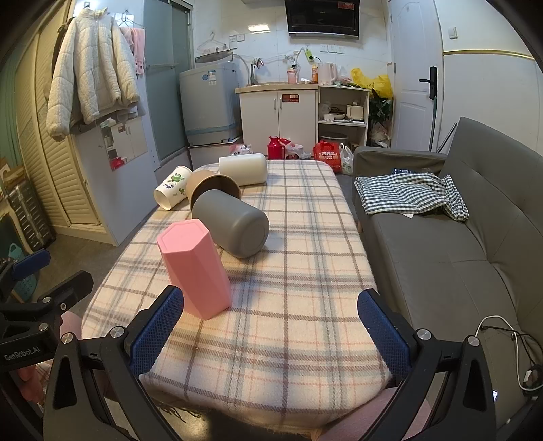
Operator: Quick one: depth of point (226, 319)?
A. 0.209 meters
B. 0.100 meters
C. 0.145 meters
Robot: A.
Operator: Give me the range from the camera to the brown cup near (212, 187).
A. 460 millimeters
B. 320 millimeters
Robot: B.
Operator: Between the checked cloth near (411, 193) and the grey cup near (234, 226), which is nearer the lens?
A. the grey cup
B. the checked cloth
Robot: A.
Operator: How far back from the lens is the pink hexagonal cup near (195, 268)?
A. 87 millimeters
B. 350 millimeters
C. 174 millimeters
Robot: C.
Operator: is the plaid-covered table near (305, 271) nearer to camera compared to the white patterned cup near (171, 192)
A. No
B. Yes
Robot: B.
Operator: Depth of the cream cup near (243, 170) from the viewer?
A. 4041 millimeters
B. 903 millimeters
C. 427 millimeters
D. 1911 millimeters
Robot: C.
